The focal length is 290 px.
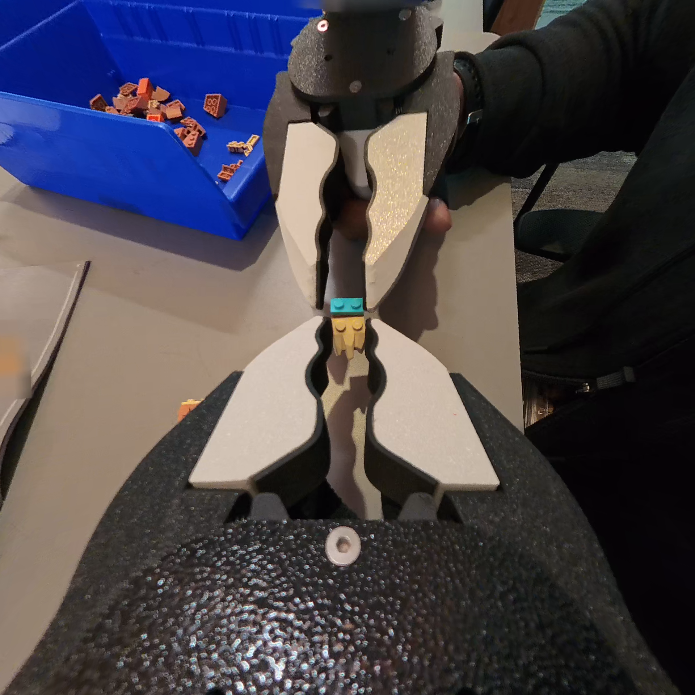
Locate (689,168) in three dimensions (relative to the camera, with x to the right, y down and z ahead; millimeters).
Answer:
(186, -97, 159)

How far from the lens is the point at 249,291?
23.8 centimetres

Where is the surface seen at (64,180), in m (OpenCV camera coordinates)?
(-0.258, -0.153, 0.266)

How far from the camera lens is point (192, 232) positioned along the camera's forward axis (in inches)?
10.59

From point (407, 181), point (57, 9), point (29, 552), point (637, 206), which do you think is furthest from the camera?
point (57, 9)

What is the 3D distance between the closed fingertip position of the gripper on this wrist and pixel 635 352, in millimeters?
161

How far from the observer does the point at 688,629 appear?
0.399 feet

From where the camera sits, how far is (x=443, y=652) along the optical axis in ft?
0.13

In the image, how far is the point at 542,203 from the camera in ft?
4.31

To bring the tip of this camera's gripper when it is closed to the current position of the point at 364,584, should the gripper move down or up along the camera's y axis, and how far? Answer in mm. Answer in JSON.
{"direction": "down", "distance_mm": 47}

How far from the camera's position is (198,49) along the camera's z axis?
1.017 ft

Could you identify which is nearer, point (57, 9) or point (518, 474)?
point (518, 474)

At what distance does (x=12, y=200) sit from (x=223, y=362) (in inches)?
12.37

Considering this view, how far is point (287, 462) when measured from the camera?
0.07m

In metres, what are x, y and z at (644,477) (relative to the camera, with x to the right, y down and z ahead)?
(0.150, 0.065, 0.147)

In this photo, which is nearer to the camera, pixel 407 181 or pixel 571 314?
pixel 407 181

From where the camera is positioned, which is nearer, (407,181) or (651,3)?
(407,181)

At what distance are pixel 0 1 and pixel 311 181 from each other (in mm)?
394

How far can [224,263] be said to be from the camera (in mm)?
252

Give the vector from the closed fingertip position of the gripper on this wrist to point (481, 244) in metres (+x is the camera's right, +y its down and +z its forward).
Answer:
(0.114, -0.075, 0.102)

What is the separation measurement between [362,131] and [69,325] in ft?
0.86

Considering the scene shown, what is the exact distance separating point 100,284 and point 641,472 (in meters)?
0.39

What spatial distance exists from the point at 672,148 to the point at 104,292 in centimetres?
41.0

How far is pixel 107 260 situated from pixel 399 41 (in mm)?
276

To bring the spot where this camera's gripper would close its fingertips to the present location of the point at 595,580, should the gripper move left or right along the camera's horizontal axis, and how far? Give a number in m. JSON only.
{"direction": "right", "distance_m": 0.042}

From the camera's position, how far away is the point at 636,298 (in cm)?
16.7

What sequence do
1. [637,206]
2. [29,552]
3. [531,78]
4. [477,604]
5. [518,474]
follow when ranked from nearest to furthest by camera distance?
[477,604]
[518,474]
[29,552]
[637,206]
[531,78]
